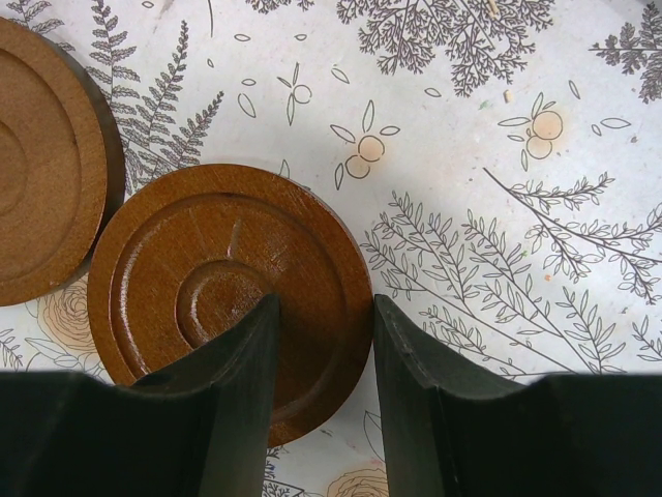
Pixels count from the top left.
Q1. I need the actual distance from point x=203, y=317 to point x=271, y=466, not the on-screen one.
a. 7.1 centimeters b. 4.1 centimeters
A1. a.

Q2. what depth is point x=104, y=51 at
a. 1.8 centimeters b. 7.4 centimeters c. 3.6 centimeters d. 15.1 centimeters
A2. d.

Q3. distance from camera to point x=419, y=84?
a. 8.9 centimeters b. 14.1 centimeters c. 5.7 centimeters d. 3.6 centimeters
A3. b.

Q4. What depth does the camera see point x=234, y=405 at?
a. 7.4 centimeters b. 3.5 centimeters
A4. a.

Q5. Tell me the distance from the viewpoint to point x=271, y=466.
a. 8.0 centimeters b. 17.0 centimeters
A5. b.

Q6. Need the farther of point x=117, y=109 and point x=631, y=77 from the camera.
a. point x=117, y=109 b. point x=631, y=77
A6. a.

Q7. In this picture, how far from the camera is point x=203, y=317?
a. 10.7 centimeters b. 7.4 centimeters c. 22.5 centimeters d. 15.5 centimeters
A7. d.

